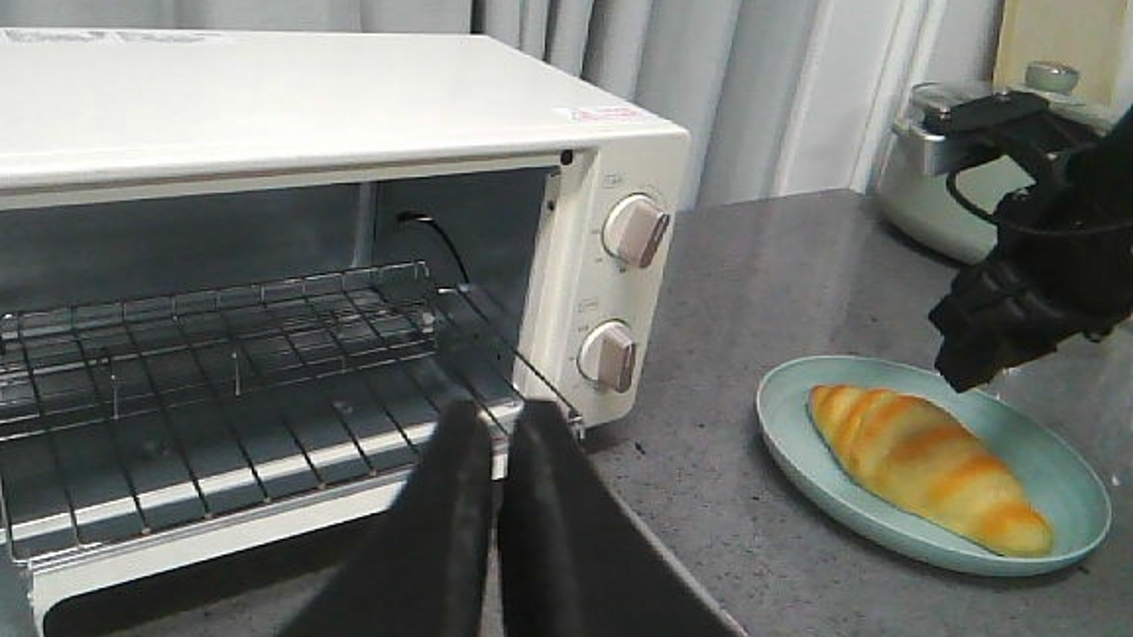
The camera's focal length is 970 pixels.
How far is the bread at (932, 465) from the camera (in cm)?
57.4
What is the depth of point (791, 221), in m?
0.993
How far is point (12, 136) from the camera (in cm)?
35.3
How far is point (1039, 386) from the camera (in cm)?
72.7
